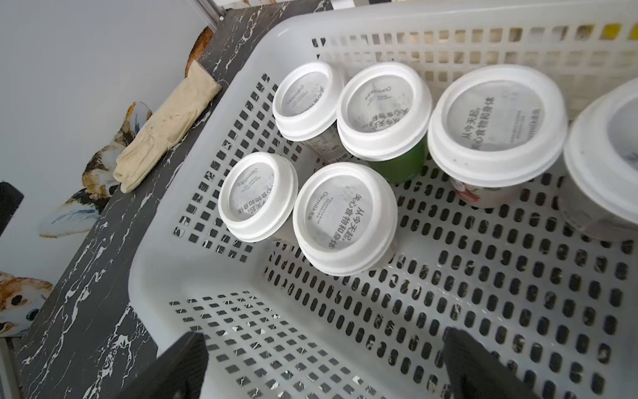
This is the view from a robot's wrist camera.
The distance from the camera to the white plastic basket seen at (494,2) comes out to 157 mm.
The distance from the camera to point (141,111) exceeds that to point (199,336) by 484 mm.
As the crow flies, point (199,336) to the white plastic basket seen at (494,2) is 223 mm.
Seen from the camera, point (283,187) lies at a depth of 207 mm.
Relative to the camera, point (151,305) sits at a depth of 192 mm.
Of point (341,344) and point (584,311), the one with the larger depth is point (341,344).
